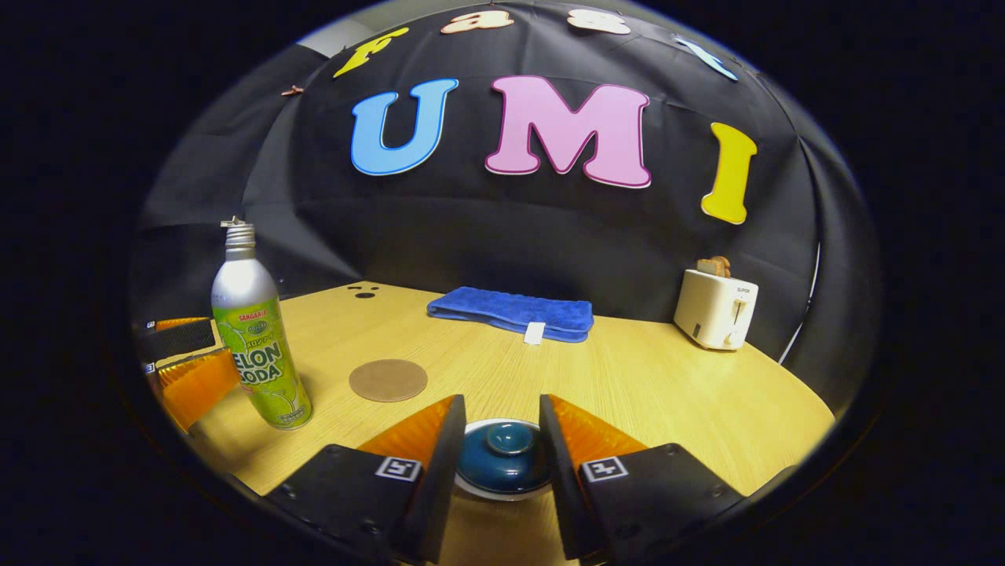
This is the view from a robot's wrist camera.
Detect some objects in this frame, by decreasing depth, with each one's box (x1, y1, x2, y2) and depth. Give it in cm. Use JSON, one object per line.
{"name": "blue letter U", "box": [351, 79, 459, 175], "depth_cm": 52.0}
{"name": "blue towel", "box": [428, 287, 594, 343], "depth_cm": 51.1}
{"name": "pink letter M", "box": [485, 75, 652, 189], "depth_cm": 39.3}
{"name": "round brown coaster", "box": [349, 359, 427, 402], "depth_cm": 26.3}
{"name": "blue lidded bowl", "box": [455, 418, 550, 501], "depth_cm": 10.4}

